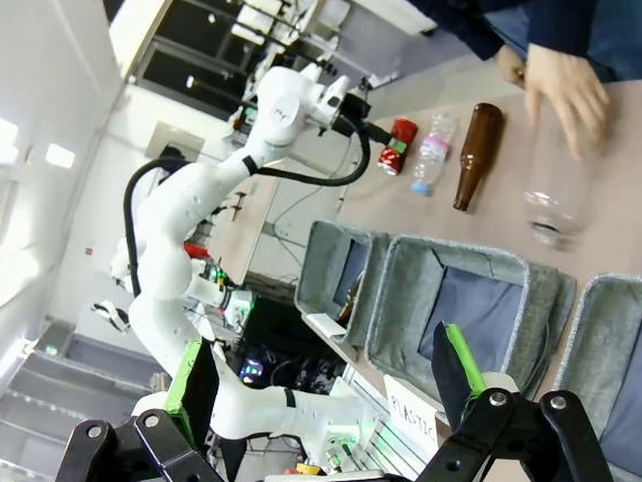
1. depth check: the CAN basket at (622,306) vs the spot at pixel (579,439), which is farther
the CAN basket at (622,306)
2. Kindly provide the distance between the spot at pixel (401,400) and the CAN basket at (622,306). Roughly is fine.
roughly 34 cm
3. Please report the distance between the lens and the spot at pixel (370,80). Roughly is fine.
roughly 357 cm
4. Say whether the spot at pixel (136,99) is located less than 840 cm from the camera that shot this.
yes
